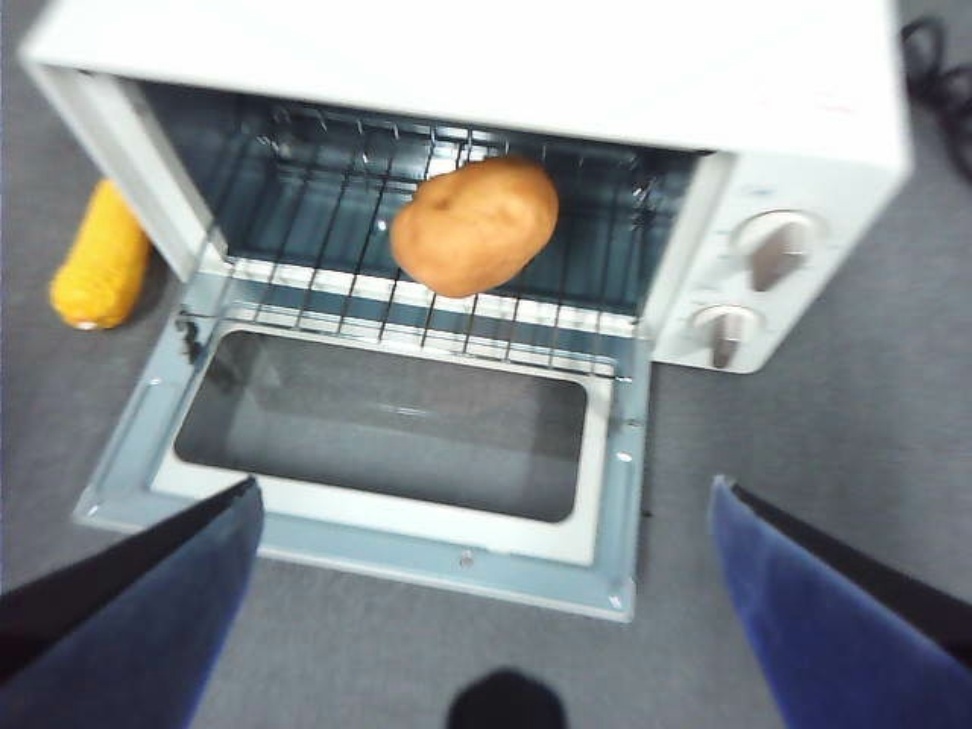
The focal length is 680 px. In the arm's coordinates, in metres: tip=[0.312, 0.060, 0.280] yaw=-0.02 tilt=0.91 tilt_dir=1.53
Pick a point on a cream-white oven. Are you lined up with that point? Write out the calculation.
Cream-white oven: at (457, 63)
Where the gripper would land, going straight down: (476, 673)
Gap right in the image ≈ -0.016 m
Gap up in the image ≈ 0.203 m
Image right, in the arm's axes = (cos(yaw), sin(yaw)) = (cos(-0.02), sin(-0.02)) = (1.000, -0.020)
Image up, in the arm's axes = (-sin(yaw), cos(yaw)) = (0.020, 1.000)
Move = gap right × image right + gap up × image up = -0.016 × (1.000, -0.020) + 0.203 × (0.020, 1.000) = (-0.012, 0.203) m
New position = tip + move = (0.312, 0.060) + (-0.012, 0.203) = (0.300, 0.263) m
Length of the move = √((-0.012)² + 0.203²) = 0.203 m
Lined up (within 0.02 m)? 0.203 ≥ 0.02, so no
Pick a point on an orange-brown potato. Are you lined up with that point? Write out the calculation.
Orange-brown potato: at (473, 227)
Where the gripper would land, going straight down: (476, 673)
Gap right in the image ≈ -0.009 m
Gap up in the image ≈ 0.181 m
Image right, in the arm's axes = (cos(yaw), sin(yaw)) = (cos(-0.02), sin(-0.02)) = (1.000, -0.020)
Image up, in the arm's axes = (-sin(yaw), cos(yaw)) = (0.020, 1.000)
Move = gap right × image right + gap up × image up = -0.009 × (1.000, -0.020) + 0.181 × (0.020, 1.000) = (-0.005, 0.181) m
New position = tip + move = (0.312, 0.060) + (-0.005, 0.181) = (0.307, 0.241) m
Length of the move = √((-0.005)² + 0.181²) = 0.181 m
Lined up (within 0.02 m)? 0.181 ≥ 0.02, so no
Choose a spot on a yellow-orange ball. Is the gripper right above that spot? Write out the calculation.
Yellow-orange ball: at (100, 258)
Where the gripper would land, going straight down: (476, 673)
Gap right in the image ≈ -0.242 m
Gap up in the image ≈ 0.230 m
Image right, in the arm's axes = (cos(yaw), sin(yaw)) = (cos(-0.02), sin(-0.02)) = (1.000, -0.020)
Image up, in the arm's axes = (-sin(yaw), cos(yaw)) = (0.020, 1.000)
Move = gap right × image right + gap up × image up = -0.242 × (1.000, -0.020) + 0.230 × (0.020, 1.000) = (-0.237, 0.235) m
New position = tip + move = (0.312, 0.060) + (-0.237, 0.235) = (0.075, 0.295) m
Length of the move = √((-0.237)² + 0.235²) = 0.334 m
Lined up (within 0.02 m)? 0.334 ≥ 0.02, so no
